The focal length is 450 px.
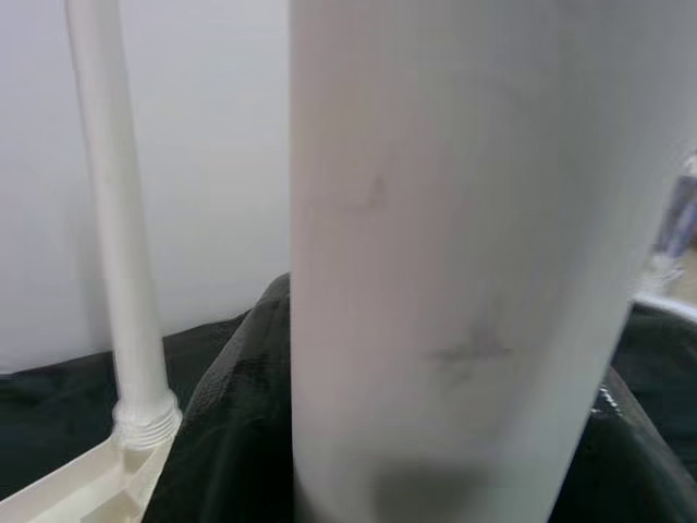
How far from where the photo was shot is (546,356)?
0.06 meters

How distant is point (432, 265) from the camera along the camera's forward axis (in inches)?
2.18

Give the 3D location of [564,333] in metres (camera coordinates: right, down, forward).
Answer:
(0.029, 0.010, 0.061)

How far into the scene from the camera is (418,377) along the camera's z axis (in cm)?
6.0

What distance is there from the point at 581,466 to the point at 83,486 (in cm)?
43.1

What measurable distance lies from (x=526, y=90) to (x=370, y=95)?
0.056ft

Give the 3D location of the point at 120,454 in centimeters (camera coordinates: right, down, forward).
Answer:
(-20.1, 16.6, 37.7)

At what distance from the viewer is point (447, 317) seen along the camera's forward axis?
5.8 centimetres

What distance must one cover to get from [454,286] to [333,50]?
0.106 feet

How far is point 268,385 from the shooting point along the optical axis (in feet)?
0.20

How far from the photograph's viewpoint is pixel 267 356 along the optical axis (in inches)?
2.56

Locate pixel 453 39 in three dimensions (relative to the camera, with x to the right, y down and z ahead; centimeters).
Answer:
(1.1, -2.4, 4.7)

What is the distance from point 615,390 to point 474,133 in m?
0.05

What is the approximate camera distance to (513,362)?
0.198 ft

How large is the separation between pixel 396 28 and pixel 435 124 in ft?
0.04

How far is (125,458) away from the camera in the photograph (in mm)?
376

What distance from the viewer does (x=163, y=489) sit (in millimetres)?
54
